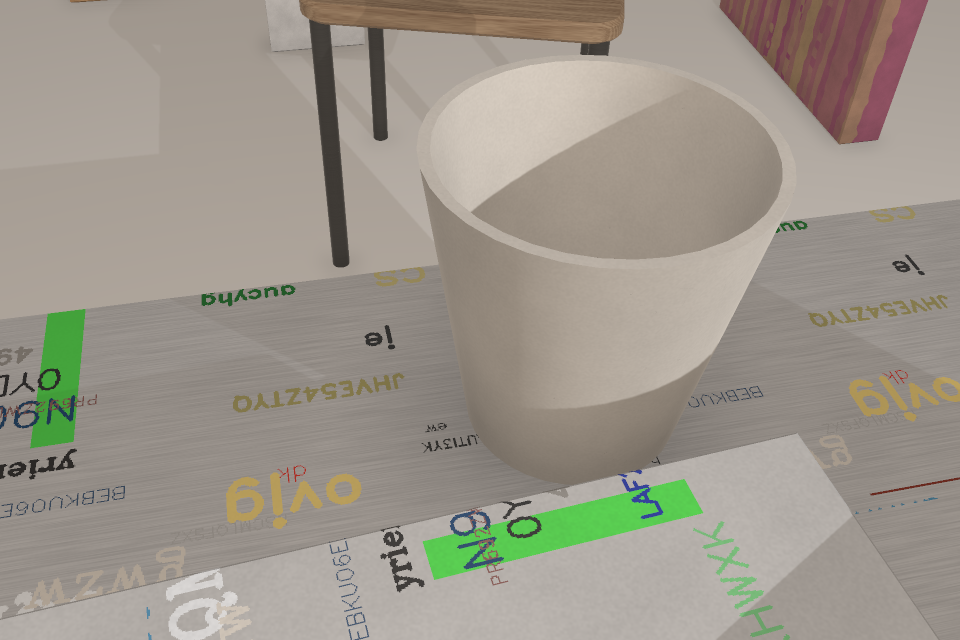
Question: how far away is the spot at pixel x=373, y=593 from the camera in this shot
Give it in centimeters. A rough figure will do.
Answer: 16 centimeters

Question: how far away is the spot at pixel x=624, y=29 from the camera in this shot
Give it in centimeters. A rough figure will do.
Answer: 225 centimeters

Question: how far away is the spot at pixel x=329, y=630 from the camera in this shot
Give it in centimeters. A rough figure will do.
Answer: 15 centimeters

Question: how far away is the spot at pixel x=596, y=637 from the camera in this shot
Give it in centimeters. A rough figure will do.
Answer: 15 centimeters

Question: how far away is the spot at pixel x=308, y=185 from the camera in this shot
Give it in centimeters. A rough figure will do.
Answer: 178 centimeters

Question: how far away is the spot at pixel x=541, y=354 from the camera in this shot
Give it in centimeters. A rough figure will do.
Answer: 22 centimeters

